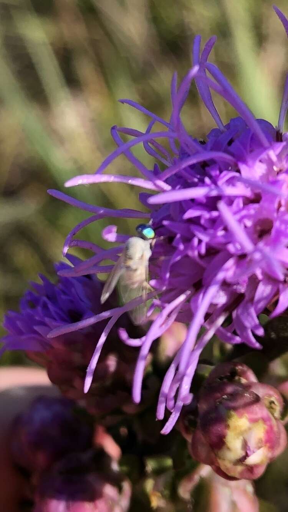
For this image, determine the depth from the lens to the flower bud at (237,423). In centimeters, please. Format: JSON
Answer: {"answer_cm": 8.3}
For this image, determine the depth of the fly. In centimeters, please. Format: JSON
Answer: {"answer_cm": 8.2}
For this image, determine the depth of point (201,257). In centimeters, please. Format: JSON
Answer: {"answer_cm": 8.0}
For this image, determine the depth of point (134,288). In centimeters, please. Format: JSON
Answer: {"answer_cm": 8.3}
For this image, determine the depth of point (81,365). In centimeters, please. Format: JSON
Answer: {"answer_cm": 10.0}
